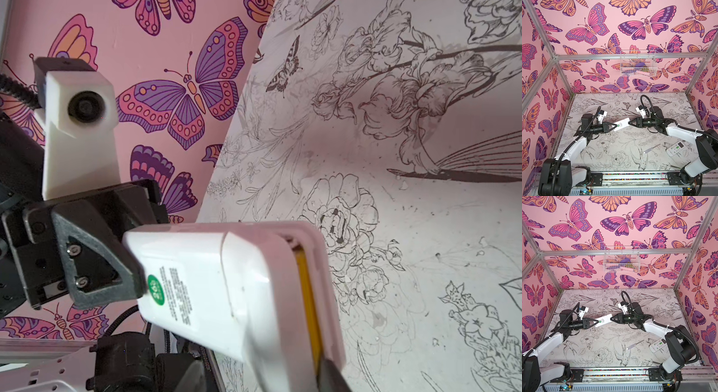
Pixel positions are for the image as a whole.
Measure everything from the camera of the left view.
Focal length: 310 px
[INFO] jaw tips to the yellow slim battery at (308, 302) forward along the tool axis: 0.7 cm
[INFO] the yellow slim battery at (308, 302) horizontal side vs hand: right
